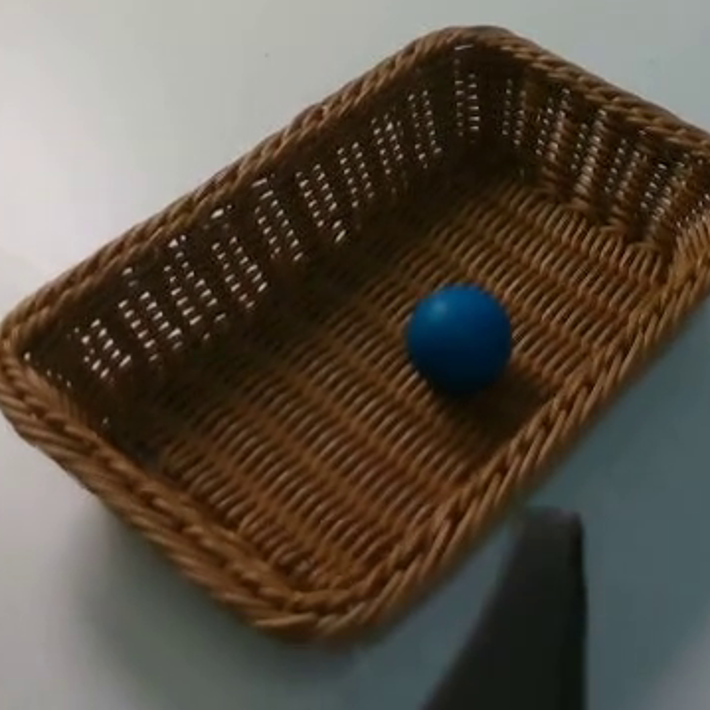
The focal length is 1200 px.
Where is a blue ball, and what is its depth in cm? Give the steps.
Location: (459, 325)
Endpoints: (422, 377), (498, 301)
Span in pixels = √((498 − 422)² + (377 − 301)²) = 107 px
Actual span ≈ 4.4 cm
Distance = focal length × actual span ÷ span in pixels = 1200 × 4.4 ÷ 107 = 49.3 cm
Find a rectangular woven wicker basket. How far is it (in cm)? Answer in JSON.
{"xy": [208, 372], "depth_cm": 51.5}
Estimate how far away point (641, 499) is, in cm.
49.2
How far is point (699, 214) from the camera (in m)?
0.556
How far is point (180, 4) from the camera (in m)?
0.715
